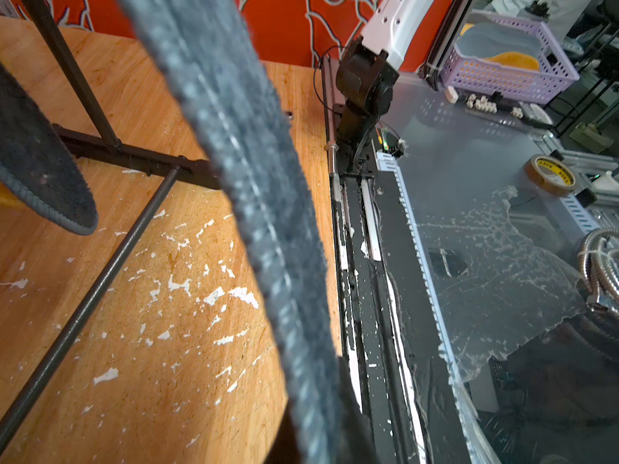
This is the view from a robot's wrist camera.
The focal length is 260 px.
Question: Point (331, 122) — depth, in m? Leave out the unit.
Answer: 0.52

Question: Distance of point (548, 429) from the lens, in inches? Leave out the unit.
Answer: 11

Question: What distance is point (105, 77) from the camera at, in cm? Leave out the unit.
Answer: 48

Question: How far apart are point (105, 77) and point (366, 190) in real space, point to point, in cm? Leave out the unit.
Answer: 52

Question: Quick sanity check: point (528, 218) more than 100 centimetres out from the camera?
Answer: no

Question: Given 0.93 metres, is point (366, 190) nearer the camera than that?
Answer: yes

